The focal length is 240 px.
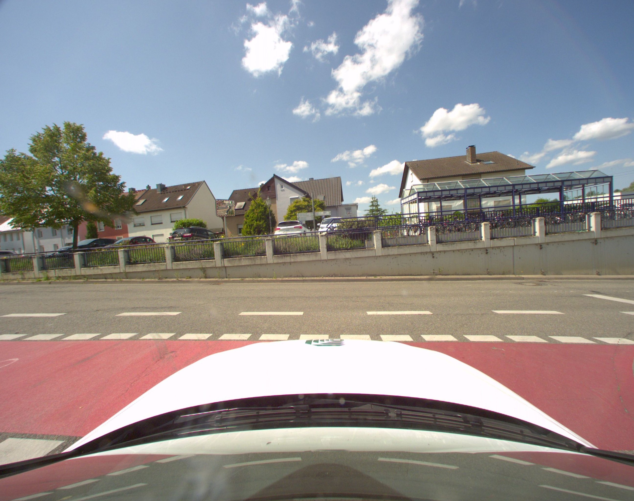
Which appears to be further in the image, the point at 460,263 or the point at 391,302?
the point at 460,263

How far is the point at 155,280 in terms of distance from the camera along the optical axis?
448 inches

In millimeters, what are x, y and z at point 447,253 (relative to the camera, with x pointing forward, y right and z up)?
(11244, 5951, -191)

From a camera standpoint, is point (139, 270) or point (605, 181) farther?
point (605, 181)

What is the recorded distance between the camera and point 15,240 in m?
45.6

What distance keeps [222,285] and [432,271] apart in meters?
9.55

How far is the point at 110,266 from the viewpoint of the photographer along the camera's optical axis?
12.2 meters

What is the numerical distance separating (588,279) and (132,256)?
2170 cm

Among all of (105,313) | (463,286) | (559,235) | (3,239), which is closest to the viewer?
(105,313)

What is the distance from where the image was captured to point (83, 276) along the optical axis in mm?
12327

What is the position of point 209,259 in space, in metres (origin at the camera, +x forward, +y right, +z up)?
(11.85, -5.56, -0.53)

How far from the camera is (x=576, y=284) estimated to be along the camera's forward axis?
31.0 ft

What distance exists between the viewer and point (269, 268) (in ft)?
37.5

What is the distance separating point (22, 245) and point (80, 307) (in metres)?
63.4

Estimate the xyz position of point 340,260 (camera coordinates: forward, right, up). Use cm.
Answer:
(1130, 90, -55)

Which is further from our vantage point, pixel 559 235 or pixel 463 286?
pixel 559 235

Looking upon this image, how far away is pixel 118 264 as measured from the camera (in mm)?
12141

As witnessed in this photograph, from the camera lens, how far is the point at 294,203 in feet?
87.1

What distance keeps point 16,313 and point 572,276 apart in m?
20.1

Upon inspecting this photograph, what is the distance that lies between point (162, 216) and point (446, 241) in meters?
39.8

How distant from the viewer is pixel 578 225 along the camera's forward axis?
11414 mm

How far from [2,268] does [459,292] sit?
74.5ft

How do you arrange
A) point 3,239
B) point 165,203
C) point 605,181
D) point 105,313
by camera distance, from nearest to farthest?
1. point 105,313
2. point 605,181
3. point 165,203
4. point 3,239
